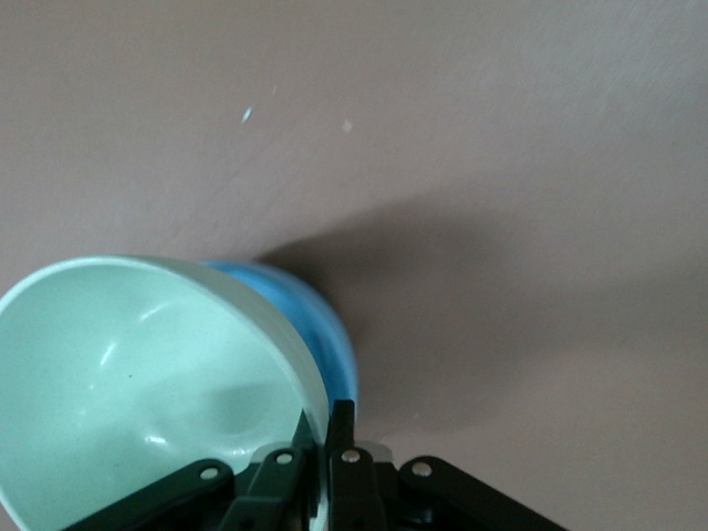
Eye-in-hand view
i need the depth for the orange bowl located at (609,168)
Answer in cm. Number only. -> not in frame
Estimate the camera's range to the blue bowl located at (310,321). Answer in cm. Number only. -> 21.6
